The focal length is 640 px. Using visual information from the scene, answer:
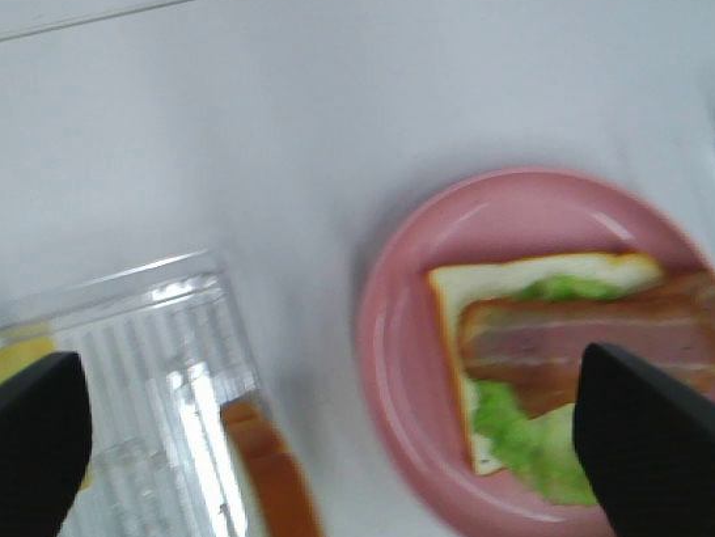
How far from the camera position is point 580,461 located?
0.125m

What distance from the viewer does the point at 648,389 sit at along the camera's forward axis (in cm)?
10.2

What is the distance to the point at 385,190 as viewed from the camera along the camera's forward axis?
0.371 meters

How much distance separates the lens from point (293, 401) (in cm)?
35.8

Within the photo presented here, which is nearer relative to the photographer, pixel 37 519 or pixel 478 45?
pixel 37 519

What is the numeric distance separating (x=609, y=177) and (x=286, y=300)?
204 millimetres

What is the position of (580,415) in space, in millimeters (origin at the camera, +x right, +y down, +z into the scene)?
(41, 27, 123)

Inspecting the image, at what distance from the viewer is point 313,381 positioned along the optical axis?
0.360 metres

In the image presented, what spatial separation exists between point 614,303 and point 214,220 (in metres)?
0.218

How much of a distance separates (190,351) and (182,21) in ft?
0.617

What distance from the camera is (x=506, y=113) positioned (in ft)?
1.258

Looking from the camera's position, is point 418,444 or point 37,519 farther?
point 418,444

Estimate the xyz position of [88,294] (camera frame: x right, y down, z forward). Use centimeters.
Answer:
(-14.5, 1.4, 34.7)

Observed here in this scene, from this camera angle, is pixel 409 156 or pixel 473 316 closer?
pixel 473 316

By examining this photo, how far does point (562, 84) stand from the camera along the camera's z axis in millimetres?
389

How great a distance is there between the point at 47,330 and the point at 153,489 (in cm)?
10.1

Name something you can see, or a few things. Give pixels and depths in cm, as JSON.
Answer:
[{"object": "plate", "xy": [400, 333], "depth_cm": 36.0}, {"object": "tray", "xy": [152, 358], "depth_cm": 35.0}]

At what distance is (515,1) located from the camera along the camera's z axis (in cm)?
39.0
